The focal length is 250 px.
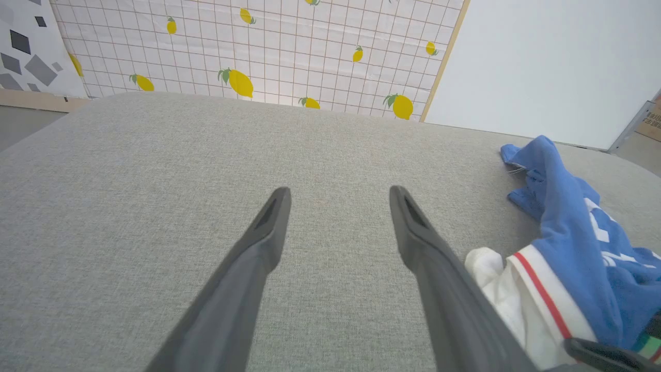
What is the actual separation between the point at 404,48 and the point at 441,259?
851mm

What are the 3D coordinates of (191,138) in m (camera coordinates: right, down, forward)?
(-0.162, -0.045, 0.297)

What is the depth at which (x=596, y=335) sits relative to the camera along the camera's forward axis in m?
0.134

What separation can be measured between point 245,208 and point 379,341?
5.64 inches

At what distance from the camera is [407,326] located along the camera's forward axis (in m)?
0.164

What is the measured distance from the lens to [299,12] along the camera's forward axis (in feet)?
2.386

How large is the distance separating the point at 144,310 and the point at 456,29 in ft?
3.082

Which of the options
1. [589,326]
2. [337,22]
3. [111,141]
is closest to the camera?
[589,326]

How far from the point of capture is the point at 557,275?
15.6 centimetres

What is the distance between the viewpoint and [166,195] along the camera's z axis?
0.224 m

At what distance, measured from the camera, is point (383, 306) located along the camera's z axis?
0.171m

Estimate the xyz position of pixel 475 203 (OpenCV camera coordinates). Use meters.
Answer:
(0.151, 0.027, 0.264)

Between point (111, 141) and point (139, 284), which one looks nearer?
point (139, 284)

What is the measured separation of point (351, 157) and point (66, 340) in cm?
26.6

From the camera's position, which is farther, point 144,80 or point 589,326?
point 144,80

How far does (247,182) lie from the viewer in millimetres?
247

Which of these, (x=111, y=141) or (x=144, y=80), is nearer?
(x=111, y=141)

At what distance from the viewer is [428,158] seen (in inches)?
12.66

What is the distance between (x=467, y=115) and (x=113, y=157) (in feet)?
3.525

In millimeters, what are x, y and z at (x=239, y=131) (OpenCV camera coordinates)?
(-114, -58, 322)

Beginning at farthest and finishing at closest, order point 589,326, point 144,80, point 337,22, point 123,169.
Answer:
point 144,80, point 337,22, point 123,169, point 589,326

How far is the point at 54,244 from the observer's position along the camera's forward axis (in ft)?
0.580

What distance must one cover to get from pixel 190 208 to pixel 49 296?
101 mm
